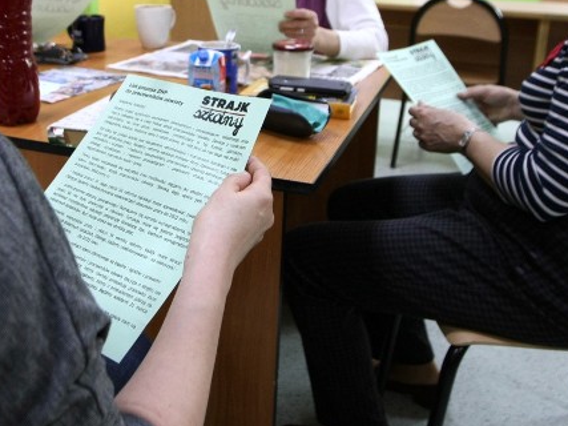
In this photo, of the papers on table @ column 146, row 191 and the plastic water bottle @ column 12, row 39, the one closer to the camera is the papers on table.
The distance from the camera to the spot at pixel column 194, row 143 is 858 millimetres.
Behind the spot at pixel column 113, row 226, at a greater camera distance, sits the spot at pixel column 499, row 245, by 249 millimetres.
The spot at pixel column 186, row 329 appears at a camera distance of 681 millimetres.
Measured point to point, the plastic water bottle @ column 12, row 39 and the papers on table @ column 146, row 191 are 352 millimetres apart.
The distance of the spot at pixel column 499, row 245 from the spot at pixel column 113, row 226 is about 564 millimetres.
